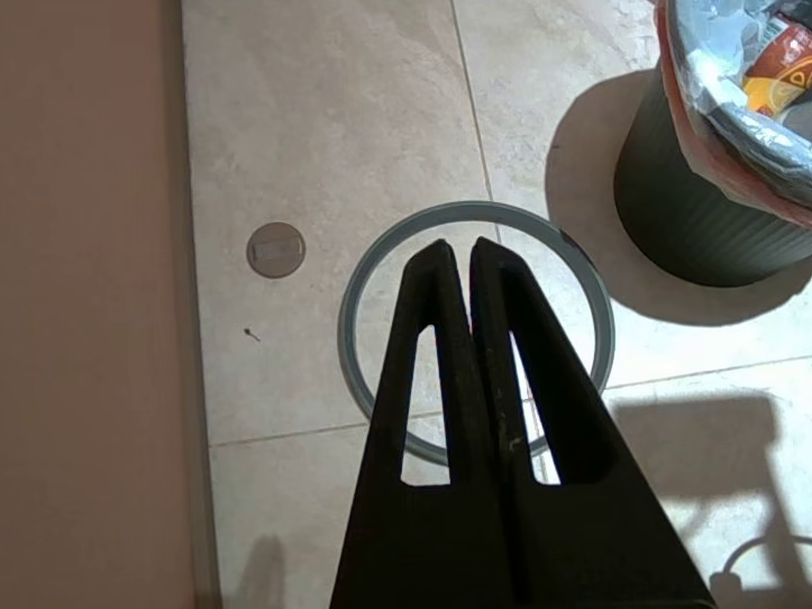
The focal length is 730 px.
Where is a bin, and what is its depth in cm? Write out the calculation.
Position in the image: (674, 208)
Edge pixels: (625, 141), (774, 276)
Size in pixels = √((774 - 625)² + (276 - 141)²) = 201 px
Physical size ≈ 17.8 cm
Depth = focal length · physical size / size in pixels = 730 · 17.8 / 201 = 64.6 cm
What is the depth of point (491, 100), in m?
0.77
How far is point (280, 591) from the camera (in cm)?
63.6
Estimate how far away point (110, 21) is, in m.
0.59
